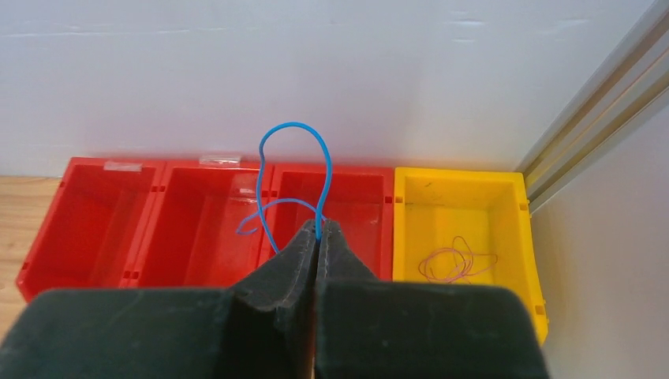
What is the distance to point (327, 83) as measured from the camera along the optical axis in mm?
249

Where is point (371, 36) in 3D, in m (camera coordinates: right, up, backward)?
(0.025, 0.092, -0.207)

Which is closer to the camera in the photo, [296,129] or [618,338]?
[618,338]

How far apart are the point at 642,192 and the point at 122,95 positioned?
384 millimetres

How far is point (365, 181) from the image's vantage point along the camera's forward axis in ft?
1.149

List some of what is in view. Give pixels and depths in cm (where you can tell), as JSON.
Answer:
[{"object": "red bins", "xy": [161, 167], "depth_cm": 36.3}, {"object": "blue wire", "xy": [294, 123]}, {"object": "thin pale wire", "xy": [453, 264]}, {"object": "yellow bin", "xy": [457, 174], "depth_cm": 32.8}]

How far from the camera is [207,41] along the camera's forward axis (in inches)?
8.77

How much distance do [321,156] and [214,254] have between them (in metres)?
0.177

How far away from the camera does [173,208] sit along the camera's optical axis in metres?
0.362

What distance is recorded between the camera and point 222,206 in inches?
16.61

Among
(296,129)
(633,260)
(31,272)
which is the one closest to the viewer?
(633,260)

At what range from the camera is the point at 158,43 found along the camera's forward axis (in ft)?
0.747

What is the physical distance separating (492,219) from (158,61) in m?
0.347

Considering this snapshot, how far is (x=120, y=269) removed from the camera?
0.402m

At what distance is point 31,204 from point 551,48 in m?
0.607

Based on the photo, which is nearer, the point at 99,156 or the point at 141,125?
the point at 141,125

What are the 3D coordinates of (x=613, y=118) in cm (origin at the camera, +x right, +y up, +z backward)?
(18.3, 4.5, -21.7)

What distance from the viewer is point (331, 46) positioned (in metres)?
0.218
